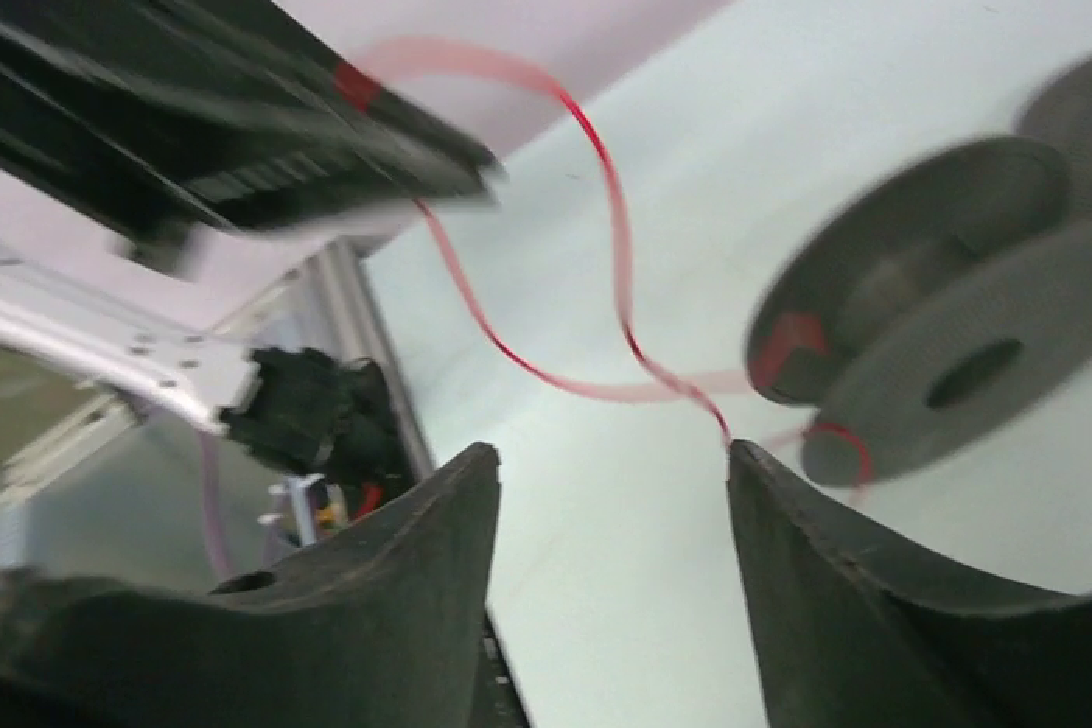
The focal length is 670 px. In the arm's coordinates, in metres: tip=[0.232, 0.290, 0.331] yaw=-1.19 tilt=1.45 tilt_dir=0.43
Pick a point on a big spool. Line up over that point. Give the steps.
Big spool: pixel (951, 299)
Where the gripper would land: (799, 664)
Error right in the image ~ 0.100 m
Error up in the image ~ 0.102 m
Image right, in the arm's axes = (cos(yaw), sin(yaw)) = (cos(-1.19), sin(-1.19)) = (0.372, -0.928)
Image up, in the arm's axes = (-sin(yaw), cos(yaw)) = (0.928, 0.372)
Move = error right * image right + error up * image up = 0.100 * (0.372, -0.928) + 0.102 * (0.928, 0.372) = (0.132, -0.055) m
Goal = tip + move = (0.232, 0.290) + (0.132, -0.055) = (0.364, 0.235) m
Length of the move = sqrt(0.132**2 + (-0.055)**2) = 0.143 m
Lined up before the move (within 0.02 m)? 0.143 >= 0.02, so no
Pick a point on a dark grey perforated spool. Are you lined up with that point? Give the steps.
Dark grey perforated spool: pixel (1005, 330)
Where the gripper would land: (799, 664)
Error right in the image ~ 0.130 m
Error up in the image ~ 0.117 m
Image right, in the arm's axes = (cos(yaw), sin(yaw)) = (cos(-1.19), sin(-1.19)) = (0.372, -0.928)
Image up, in the arm's axes = (-sin(yaw), cos(yaw)) = (0.928, 0.372)
Move = error right * image right + error up * image up = 0.130 * (0.372, -0.928) + 0.117 * (0.928, 0.372) = (0.157, -0.077) m
Goal = tip + move = (0.232, 0.290) + (0.157, -0.077) = (0.389, 0.213) m
Length of the move = sqrt(0.157**2 + (-0.077)**2) = 0.175 m
Lined up (within 0.02 m)? 0.175 >= 0.02, so no
